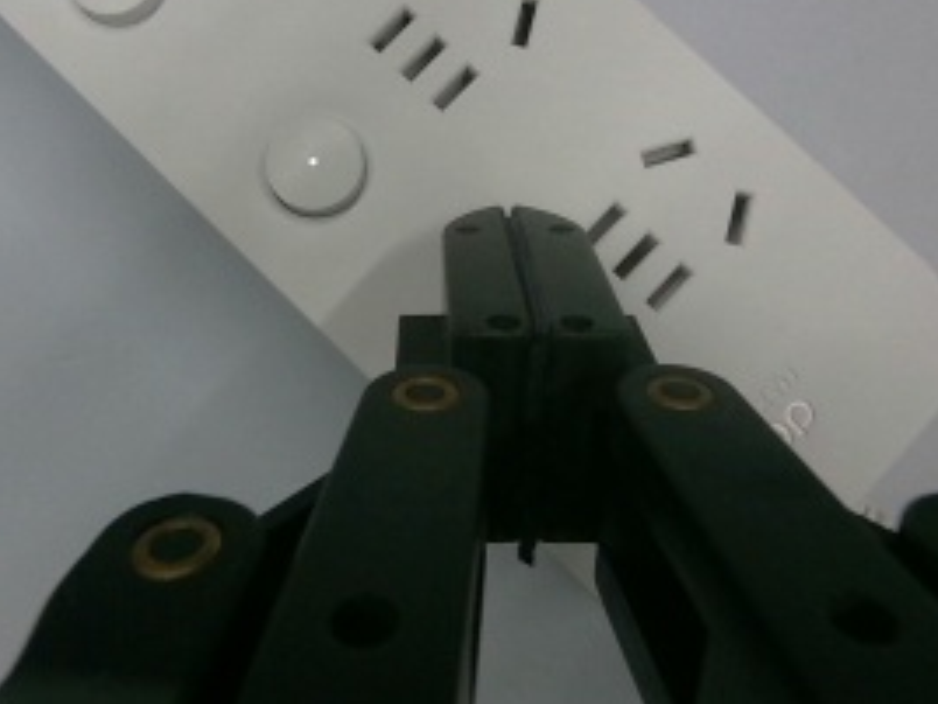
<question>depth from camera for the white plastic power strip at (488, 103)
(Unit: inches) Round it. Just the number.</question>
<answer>4</answer>
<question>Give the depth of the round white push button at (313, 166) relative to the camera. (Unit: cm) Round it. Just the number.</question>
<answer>11</answer>
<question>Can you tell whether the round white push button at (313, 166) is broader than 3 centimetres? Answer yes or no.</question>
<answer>no</answer>
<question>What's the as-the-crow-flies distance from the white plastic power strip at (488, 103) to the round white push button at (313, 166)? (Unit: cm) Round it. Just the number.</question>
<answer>3</answer>
